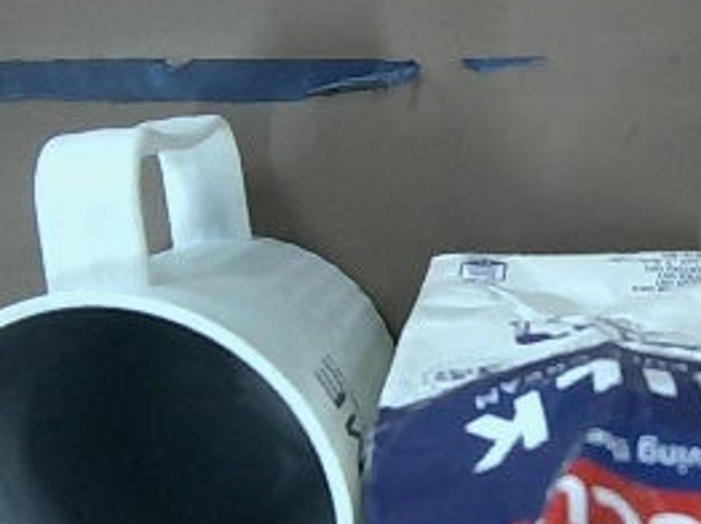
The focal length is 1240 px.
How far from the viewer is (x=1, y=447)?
0.255 m

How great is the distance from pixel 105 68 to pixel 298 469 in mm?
104

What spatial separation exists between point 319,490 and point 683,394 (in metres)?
0.165

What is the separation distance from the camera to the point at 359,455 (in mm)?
219

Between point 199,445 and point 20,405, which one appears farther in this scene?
point 199,445

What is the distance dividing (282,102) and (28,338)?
0.282 feet

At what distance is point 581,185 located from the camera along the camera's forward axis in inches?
11.29

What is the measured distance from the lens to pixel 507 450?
150mm

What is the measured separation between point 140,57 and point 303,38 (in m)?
0.038

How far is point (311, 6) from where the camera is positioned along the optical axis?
0.289 meters

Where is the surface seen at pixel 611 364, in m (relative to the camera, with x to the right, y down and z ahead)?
(0.034, 0.014, 0.161)

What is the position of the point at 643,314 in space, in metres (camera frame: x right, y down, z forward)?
(0.049, 0.009, 0.203)

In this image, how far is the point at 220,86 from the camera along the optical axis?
0.971ft

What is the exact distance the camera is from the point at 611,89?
0.282 metres

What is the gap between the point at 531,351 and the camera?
7.13 inches

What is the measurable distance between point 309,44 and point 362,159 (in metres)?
0.029

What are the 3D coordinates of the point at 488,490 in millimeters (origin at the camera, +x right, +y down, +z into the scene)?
(16, 26, 142)

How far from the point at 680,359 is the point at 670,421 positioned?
0.024 m

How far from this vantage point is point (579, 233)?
0.288 meters
